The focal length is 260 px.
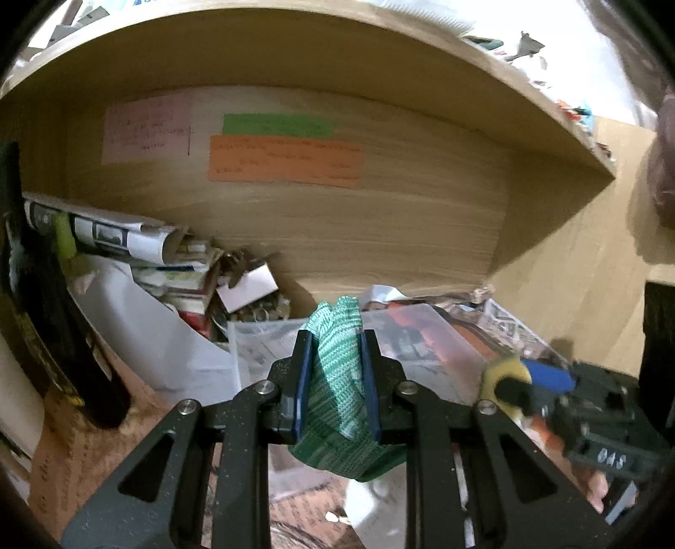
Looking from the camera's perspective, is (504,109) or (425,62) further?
(504,109)

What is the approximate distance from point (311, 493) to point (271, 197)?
0.343m

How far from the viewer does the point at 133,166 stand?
249mm

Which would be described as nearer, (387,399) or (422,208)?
(387,399)

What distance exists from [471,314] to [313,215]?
14.51 inches

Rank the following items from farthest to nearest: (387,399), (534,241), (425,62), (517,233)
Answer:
(517,233), (534,241), (425,62), (387,399)

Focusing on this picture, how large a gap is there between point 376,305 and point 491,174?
1.045 feet

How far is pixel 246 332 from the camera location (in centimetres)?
24.7

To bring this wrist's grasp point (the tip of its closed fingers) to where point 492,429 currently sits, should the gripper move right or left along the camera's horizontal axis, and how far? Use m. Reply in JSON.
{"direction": "right", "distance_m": 0.043}

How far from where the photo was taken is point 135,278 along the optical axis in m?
0.203

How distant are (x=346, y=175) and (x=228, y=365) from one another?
0.289 m

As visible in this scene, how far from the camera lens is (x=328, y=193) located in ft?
1.137

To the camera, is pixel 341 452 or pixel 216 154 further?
pixel 216 154

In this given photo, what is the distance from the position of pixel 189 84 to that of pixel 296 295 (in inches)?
13.65

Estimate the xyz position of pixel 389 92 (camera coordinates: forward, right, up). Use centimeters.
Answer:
(23.4, 5.8, 20.1)

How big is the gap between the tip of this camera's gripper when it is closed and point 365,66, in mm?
204

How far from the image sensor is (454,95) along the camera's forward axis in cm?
18.4

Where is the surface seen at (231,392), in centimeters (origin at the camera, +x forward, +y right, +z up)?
(24.6, -11.7, -13.1)

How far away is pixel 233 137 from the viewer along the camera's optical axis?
27.8 centimetres

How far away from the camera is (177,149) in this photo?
262mm

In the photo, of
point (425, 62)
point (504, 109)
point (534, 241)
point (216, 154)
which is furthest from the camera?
point (534, 241)

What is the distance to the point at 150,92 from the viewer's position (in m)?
0.203

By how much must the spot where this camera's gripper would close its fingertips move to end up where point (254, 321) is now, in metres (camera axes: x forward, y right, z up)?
(0.181, -0.104, -0.026)

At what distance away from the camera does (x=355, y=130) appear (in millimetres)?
311

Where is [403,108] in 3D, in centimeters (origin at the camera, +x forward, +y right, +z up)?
(30.4, 9.2, 23.1)

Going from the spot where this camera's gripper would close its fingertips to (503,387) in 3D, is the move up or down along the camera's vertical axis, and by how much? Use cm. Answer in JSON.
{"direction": "down", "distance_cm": 3.8}

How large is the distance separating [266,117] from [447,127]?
0.265 meters
